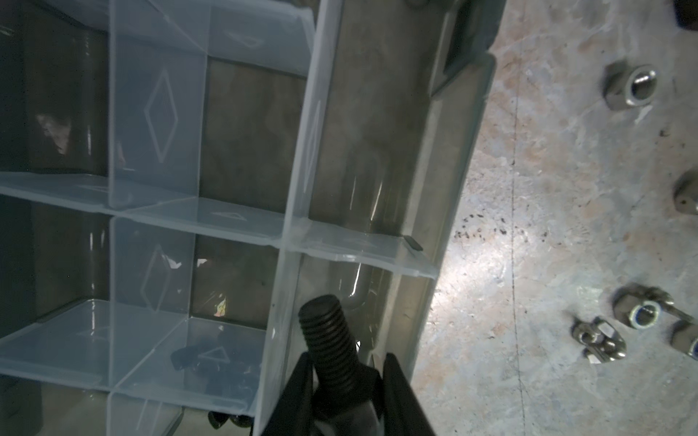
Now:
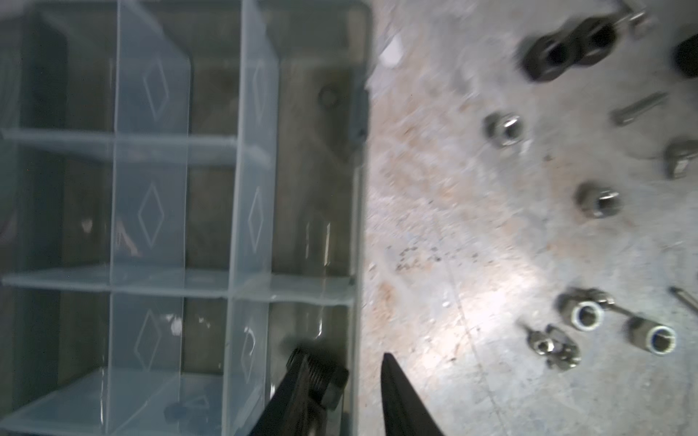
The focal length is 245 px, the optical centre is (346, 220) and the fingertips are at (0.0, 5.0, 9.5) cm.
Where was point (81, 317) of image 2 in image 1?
[60, 237]
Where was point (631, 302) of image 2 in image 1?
[687, 305]
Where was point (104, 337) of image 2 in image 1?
[92, 265]
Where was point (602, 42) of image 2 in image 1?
out of view
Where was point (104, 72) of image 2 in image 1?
out of view
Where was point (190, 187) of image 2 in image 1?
[209, 88]
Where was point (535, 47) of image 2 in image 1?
out of view
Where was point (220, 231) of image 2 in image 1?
[246, 156]
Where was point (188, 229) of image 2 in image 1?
[205, 146]
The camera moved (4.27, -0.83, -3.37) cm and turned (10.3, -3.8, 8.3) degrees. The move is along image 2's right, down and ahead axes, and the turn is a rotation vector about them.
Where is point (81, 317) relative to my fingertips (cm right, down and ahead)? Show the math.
Same point in image 1: (60, 237)
Lens distortion: small
With the camera's turn undone = (60, 237) rotated by (-10.3, 3.8, -8.3) degrees = (93, 319)
Parallax in x = 93 - 81 = 12 px
Pixels from centre = 93 - 346 = -253 px
Depth = (focal length * move right - pixels from centre * move ahead) / parallax = (245 * 4.27 - (-253) * (-3.37)) / 12 = (1046.15 - 852.61) / 12 = 193.54 / 12 = 16.1 cm
Right of the camera ~ -17.5 cm
Down from the camera ~ 6.0 cm
From the fingertips = (right, down, depth) - fingertips = (-17.5, 6.0, 16.1) - (0.0, 5.0, 9.5) = (-17.5, 1.0, 6.6) cm
Between the fingers? no
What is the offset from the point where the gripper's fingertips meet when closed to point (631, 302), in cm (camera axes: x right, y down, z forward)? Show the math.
Same point in image 1: (687, 305)
Lens distortion: small
With the camera's turn undone = (687, 305) rotated by (-10.3, 3.8, -8.3) degrees = (781, 308)
Parallax in x = 781 - 631 = 150 px
Pixels from centre = 781 - 346 = 435 px
Depth = (focal length * move right - pixels from centre * move ahead) / parallax = (245 * 4.27 - 435 * (-3.37)) / 150 = (1046.15 - (-1465.95)) / 150 = 2512.1 / 150 = 16.7 cm
Right of the camera ~ 19.6 cm
Down from the camera ~ 5.3 cm
From the fingertips = (right, down, depth) - fingertips = (19.6, 5.3, 16.7) - (0.0, 5.0, 9.5) = (19.6, 0.3, 7.2) cm
Between the fingers? no
